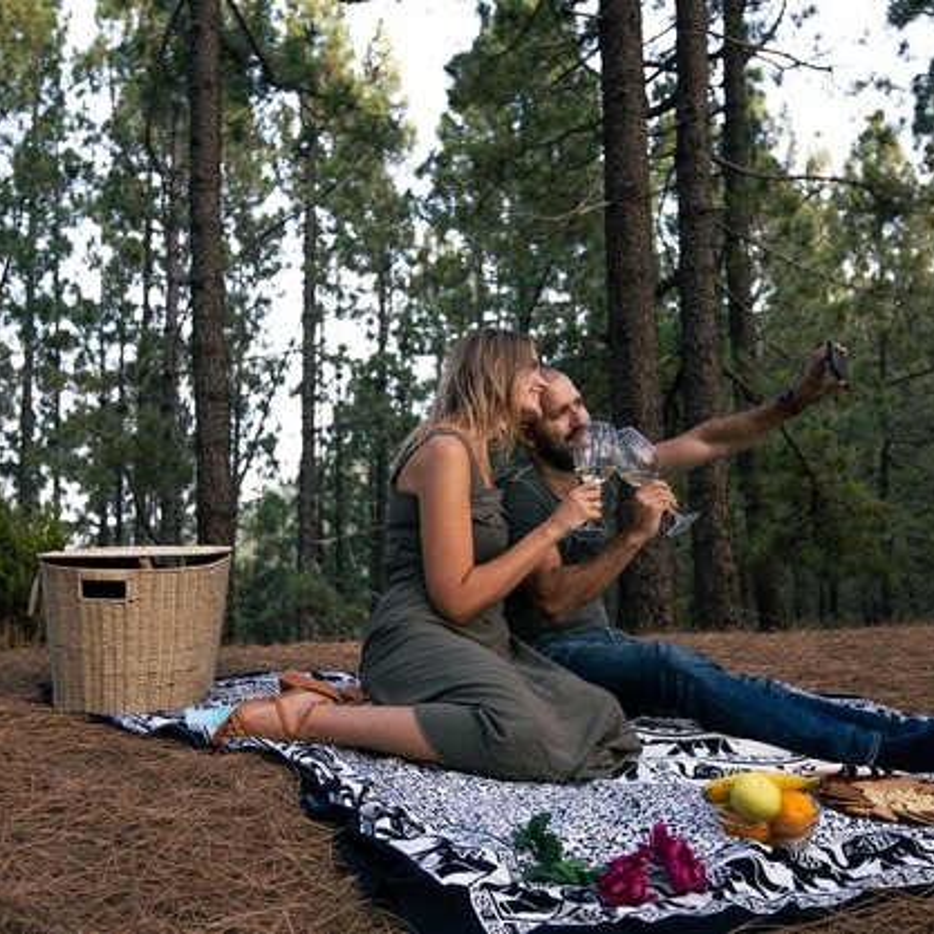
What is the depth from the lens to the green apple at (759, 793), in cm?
208.4
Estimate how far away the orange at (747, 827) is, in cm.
211.7
